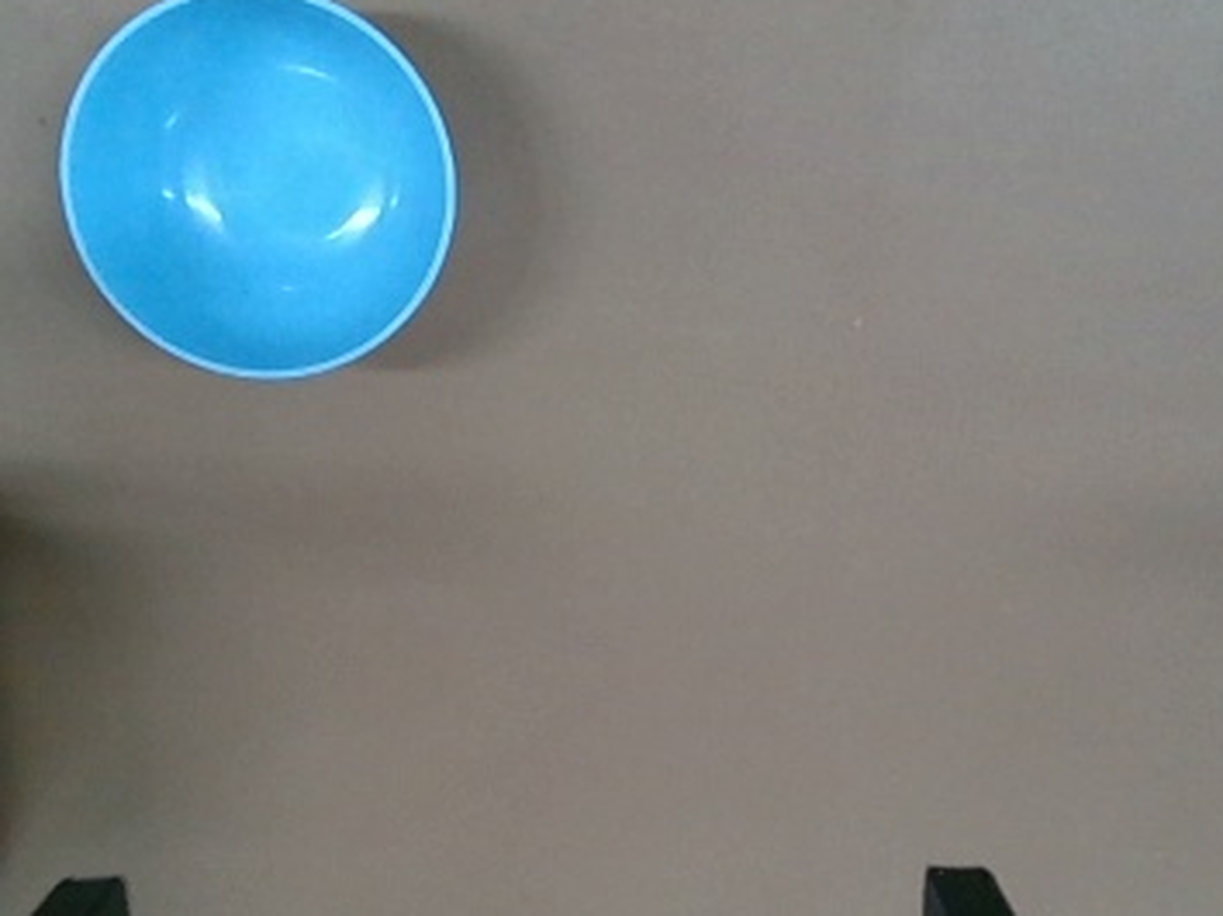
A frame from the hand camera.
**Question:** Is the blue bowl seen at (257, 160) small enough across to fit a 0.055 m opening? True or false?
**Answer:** False

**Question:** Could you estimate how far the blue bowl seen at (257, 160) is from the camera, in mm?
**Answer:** Roughly 495 mm.

